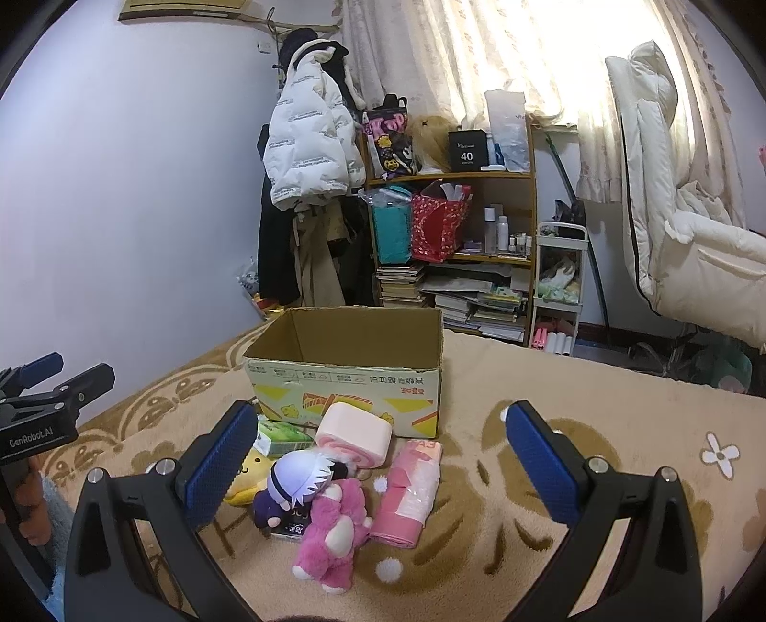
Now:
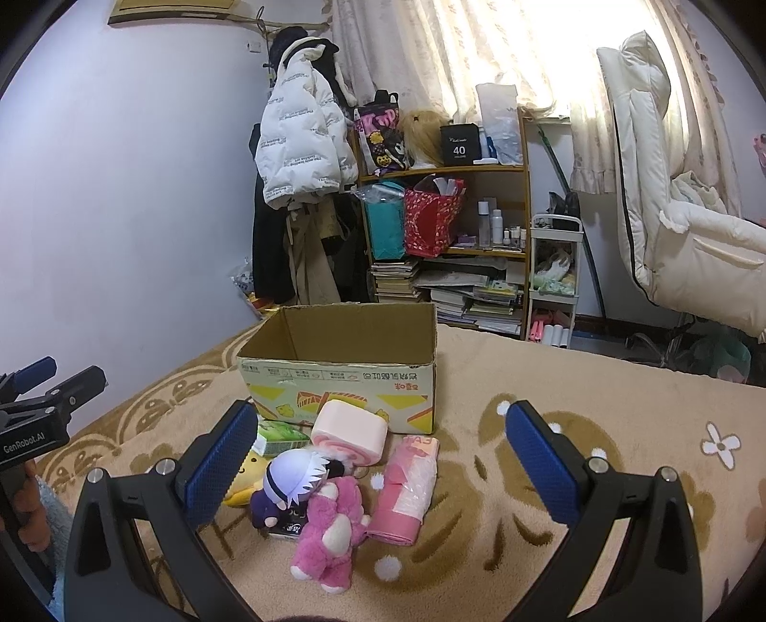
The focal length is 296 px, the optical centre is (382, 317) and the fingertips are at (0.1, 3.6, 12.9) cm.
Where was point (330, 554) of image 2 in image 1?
[332, 554]
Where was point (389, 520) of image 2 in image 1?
[391, 522]
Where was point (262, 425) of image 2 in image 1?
[266, 425]
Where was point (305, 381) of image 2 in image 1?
[311, 382]
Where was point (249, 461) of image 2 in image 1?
[252, 461]
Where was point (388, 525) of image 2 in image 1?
[391, 527]
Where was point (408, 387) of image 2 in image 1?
[414, 391]
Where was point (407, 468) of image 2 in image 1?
[411, 472]
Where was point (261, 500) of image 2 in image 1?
[264, 500]
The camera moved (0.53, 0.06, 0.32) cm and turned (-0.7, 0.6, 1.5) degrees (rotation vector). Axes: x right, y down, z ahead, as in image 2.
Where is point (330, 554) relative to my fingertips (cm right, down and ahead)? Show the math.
In image 1: (332, 554)
Lens distortion: too large to triangulate
Depth ~ 19.2 cm
Right of the camera ~ -4.5 cm
Down from the camera ~ 20.5 cm
Offset = (right, down, depth) - fingertips = (-4.5, 20.5, 19.2) - (0.1, 3.6, 12.9) = (-4.6, 16.9, 6.3) cm
If I closed now, would that point be between the fingertips? no
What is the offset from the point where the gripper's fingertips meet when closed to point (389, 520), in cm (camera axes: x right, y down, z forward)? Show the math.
In image 1: (391, 522)
Lens distortion: too large to triangulate
Depth ~ 23.1 cm
Right of the camera ~ 0.7 cm
Down from the camera ~ 19.1 cm
Offset = (right, down, depth) - fingertips = (0.7, 19.1, 23.1) - (0.1, 3.6, 12.9) = (0.6, 15.5, 10.2) cm
If I closed now, would that point be between the fingertips? no
